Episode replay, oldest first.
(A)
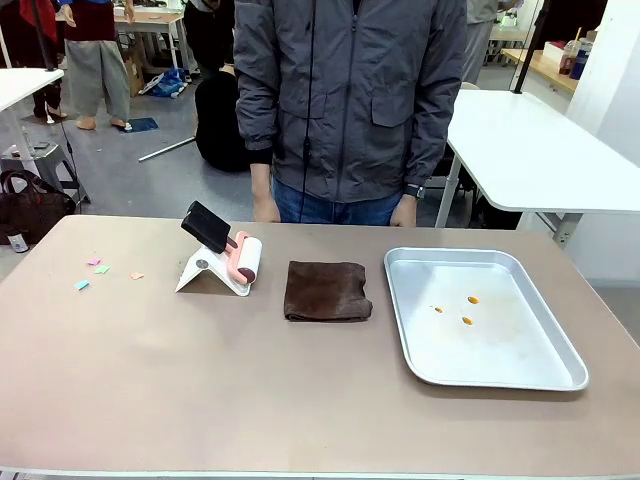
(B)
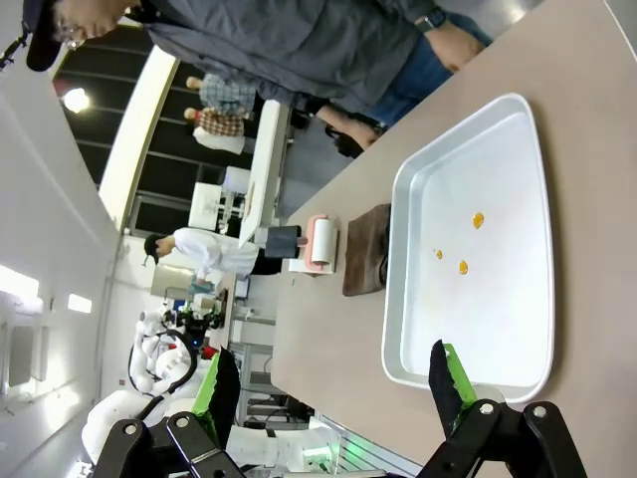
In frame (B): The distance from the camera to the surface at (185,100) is 6.01m.
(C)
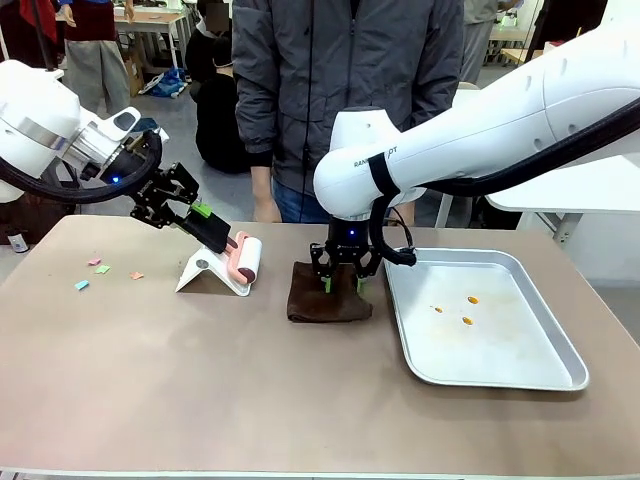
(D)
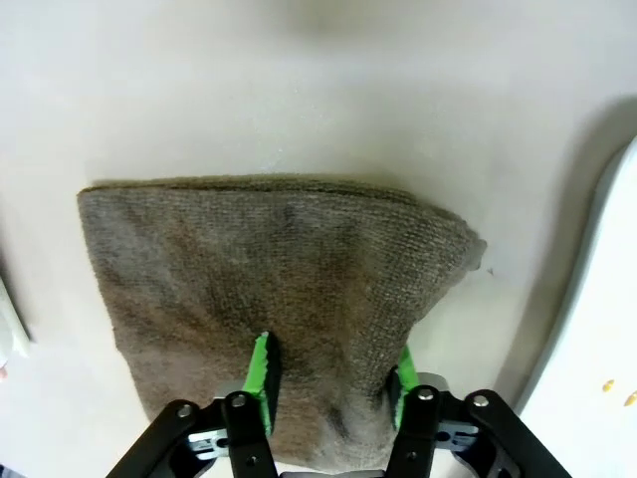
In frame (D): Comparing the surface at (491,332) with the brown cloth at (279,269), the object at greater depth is the surface at (491,332).
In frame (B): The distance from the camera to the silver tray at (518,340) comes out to 0.34m.
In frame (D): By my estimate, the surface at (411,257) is 0.12m from the camera.
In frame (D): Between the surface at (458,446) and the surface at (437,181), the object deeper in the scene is the surface at (437,181).
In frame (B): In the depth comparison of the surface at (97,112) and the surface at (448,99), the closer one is the surface at (448,99).
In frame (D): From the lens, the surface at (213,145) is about 0.12m away.
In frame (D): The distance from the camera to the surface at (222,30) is 0.10m.
